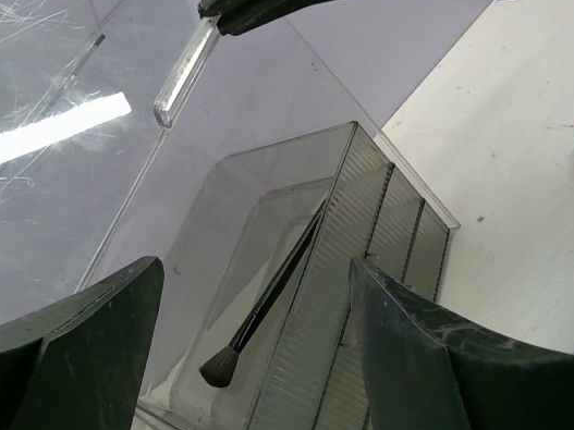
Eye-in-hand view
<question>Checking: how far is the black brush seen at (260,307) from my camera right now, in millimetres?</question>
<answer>345</answer>
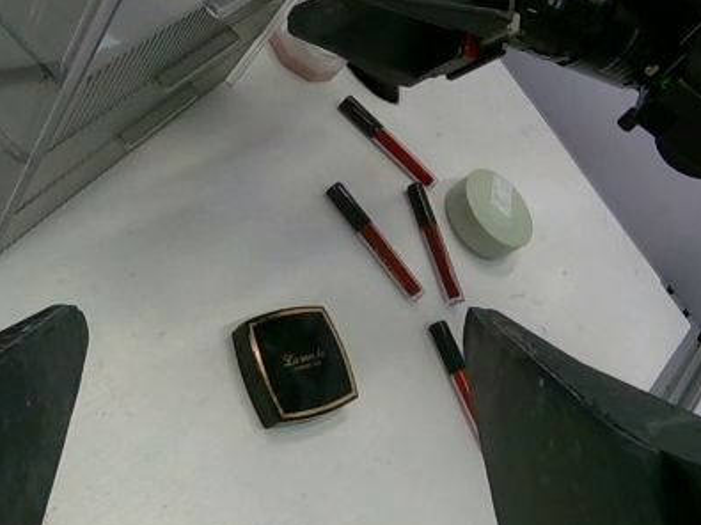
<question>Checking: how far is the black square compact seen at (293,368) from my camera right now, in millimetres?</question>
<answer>409</answer>
